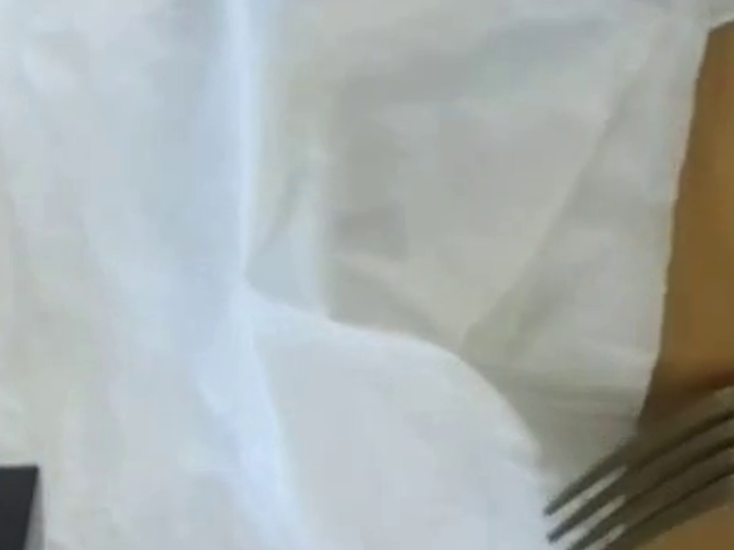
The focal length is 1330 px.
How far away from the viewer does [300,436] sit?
0.258 metres

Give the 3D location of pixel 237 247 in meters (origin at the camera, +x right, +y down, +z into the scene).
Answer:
(-0.024, -0.005, 0.247)

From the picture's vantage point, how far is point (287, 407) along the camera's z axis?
25.4cm

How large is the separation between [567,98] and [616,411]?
0.067 meters

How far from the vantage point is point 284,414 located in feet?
0.837

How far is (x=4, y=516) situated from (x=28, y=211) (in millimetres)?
114

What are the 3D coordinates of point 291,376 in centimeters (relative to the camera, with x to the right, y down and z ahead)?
(-1.5, 1.9, 25.2)

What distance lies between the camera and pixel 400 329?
255mm

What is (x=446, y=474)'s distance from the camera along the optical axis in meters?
0.266

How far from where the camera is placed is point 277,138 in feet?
0.776

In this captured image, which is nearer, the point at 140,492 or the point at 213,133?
the point at 213,133

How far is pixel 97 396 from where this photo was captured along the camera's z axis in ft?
0.849

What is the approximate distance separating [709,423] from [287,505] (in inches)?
3.46

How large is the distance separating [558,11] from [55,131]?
0.092m

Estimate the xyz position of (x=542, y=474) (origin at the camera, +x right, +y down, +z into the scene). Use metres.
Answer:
(0.034, 0.040, 0.273)

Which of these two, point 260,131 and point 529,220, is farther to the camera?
point 529,220

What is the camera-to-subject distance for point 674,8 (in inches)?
9.99

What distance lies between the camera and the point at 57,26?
0.228 meters

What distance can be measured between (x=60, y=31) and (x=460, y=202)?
0.261 ft

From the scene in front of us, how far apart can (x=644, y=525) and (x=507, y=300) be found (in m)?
0.058

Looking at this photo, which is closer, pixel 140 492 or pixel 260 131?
pixel 260 131
